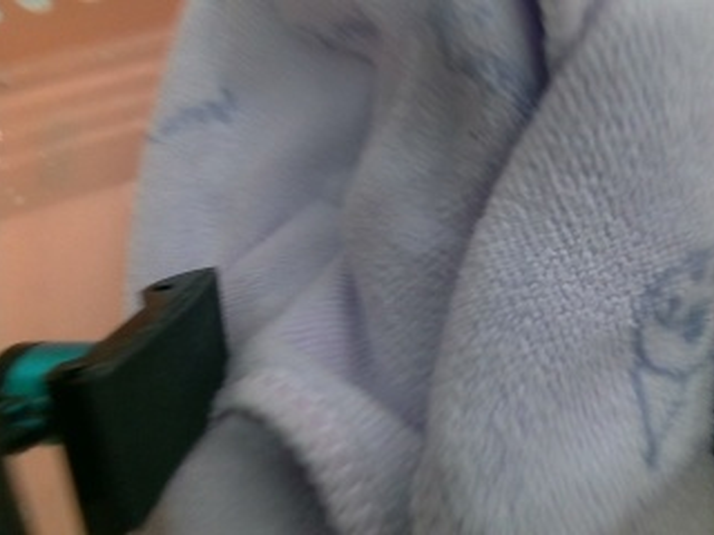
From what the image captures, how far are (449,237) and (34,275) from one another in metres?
0.178

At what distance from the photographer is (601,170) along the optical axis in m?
0.061

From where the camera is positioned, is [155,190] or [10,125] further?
[10,125]

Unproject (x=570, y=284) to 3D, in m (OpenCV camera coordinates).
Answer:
(0.029, 0.002, 0.063)

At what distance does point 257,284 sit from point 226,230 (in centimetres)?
2.1

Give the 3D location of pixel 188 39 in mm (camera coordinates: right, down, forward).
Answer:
(-42, -57, 123)

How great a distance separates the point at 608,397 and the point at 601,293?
0.049 ft

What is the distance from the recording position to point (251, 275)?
109 millimetres

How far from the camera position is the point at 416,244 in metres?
0.082

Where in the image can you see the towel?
(476, 277)

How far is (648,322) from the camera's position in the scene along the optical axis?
0.065 meters

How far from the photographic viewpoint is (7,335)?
0.186 metres

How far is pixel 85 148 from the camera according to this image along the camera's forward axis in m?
0.206

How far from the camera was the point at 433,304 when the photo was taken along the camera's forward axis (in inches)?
3.22

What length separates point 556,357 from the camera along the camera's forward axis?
6.4 centimetres

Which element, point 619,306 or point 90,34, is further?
point 90,34

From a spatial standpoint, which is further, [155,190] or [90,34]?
[90,34]
